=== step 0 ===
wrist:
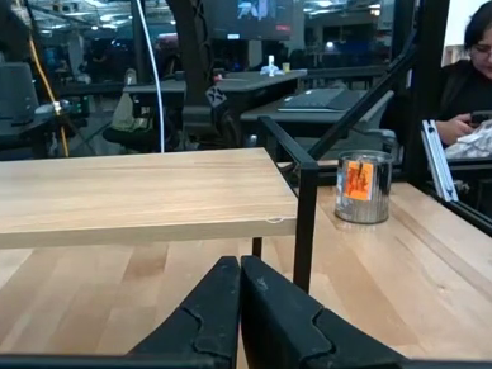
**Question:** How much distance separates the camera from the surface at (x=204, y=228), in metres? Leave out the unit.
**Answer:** 0.251

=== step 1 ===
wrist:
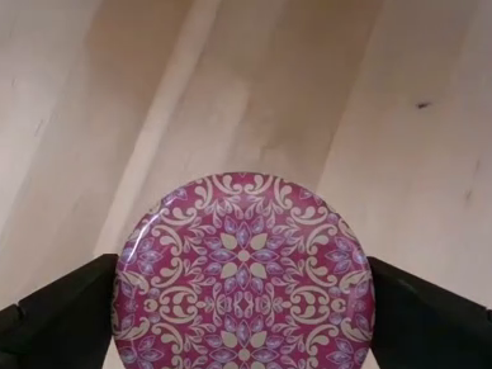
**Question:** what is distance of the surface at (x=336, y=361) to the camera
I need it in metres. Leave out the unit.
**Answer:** 0.093

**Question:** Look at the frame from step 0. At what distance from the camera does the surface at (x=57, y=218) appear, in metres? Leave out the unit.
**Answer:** 0.259

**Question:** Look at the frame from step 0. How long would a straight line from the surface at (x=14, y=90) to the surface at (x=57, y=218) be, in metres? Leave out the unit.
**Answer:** 2.905

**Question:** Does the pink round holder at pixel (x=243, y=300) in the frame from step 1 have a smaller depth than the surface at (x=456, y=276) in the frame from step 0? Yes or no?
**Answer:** Yes.

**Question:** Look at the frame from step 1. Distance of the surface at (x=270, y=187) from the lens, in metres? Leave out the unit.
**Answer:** 0.097

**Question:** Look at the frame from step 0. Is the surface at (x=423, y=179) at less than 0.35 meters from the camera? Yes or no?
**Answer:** No.

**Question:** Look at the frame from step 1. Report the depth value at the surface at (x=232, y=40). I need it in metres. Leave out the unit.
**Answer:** 0.221

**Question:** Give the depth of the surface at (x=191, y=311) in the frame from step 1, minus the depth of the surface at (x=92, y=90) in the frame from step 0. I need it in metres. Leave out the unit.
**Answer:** -2.988

